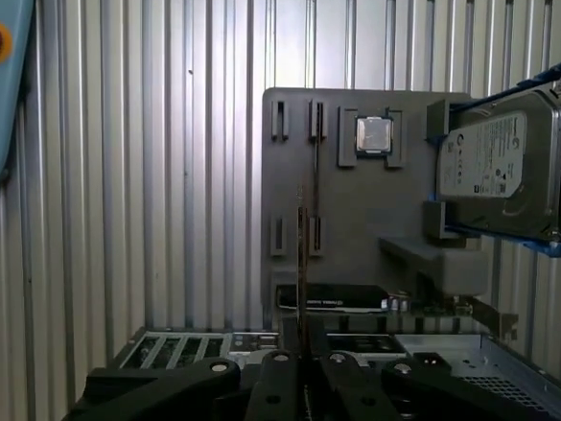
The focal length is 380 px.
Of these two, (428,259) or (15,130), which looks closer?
(428,259)

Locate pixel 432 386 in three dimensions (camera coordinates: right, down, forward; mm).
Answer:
(37, 43, 92)

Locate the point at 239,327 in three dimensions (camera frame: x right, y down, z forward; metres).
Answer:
(-0.042, 0.118, 0.380)

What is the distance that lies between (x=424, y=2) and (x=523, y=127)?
0.616ft

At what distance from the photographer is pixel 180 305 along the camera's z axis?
0.38 meters

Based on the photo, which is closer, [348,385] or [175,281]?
[348,385]

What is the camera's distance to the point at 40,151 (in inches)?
14.04

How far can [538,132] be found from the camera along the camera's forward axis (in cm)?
24.1

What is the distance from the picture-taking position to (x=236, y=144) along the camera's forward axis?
1.206ft

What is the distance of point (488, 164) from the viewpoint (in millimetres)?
289

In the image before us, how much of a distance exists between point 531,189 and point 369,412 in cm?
22.9

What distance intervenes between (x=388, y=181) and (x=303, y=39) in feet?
0.53

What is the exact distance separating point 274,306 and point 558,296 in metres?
0.30

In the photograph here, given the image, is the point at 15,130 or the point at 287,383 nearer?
the point at 287,383

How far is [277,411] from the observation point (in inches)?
3.18

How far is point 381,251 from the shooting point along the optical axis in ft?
1.23

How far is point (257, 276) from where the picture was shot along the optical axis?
1.238ft
